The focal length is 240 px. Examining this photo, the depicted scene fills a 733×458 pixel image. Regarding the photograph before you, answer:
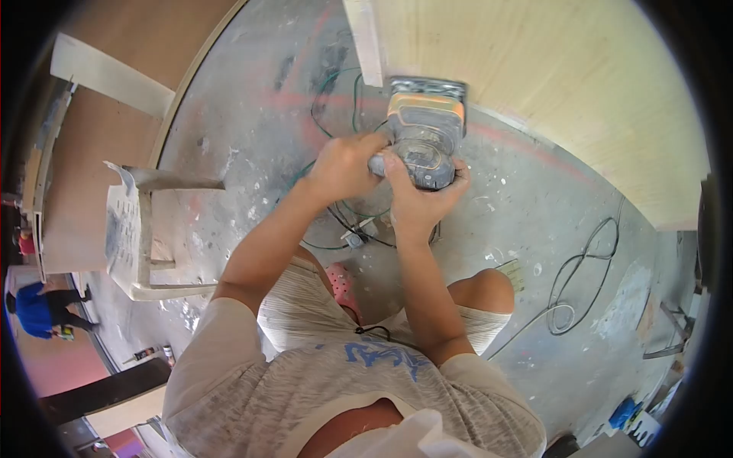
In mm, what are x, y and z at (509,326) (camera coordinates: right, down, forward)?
(519, 324, 640)

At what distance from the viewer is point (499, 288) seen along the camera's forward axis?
35.7 centimetres

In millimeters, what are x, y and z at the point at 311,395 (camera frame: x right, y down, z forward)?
(-45, 153, 179)

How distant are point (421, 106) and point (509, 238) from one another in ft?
1.98

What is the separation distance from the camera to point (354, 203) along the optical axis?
2.400ft

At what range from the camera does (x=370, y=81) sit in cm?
26.7

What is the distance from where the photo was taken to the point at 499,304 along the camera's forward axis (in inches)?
13.38

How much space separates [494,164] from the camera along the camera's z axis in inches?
26.09

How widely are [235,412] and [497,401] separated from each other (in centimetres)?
24.9

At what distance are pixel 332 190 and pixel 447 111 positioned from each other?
6.71 inches

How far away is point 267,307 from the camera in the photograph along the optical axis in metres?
0.40

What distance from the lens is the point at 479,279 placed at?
1.308ft

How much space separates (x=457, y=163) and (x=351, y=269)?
1.763 feet

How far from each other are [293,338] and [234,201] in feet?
1.98

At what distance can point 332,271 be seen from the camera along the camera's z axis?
698mm

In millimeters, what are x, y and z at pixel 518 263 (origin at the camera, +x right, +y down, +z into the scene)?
(527, 103, 641)

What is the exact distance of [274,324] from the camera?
40.8cm

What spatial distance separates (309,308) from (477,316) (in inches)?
12.21
